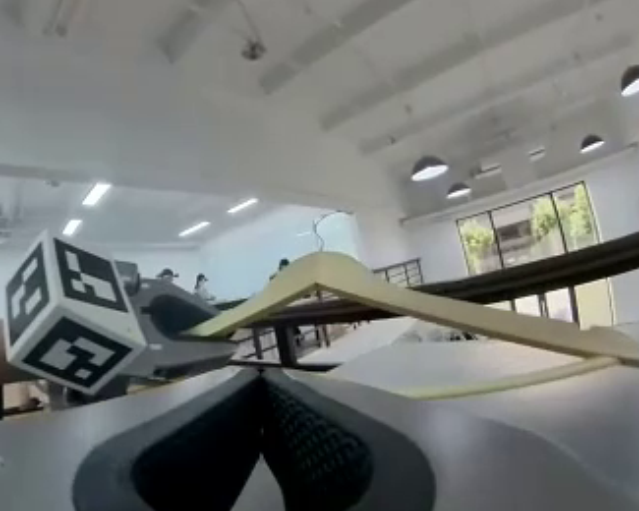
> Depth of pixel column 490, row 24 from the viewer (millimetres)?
Its depth is about 3277 millimetres.
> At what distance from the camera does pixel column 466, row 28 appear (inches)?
The depth is 131 inches.
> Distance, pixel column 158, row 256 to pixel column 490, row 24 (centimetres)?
Approximately 674 centimetres.
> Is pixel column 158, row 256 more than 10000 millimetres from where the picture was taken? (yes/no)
no
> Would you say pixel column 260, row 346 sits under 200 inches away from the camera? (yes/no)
yes
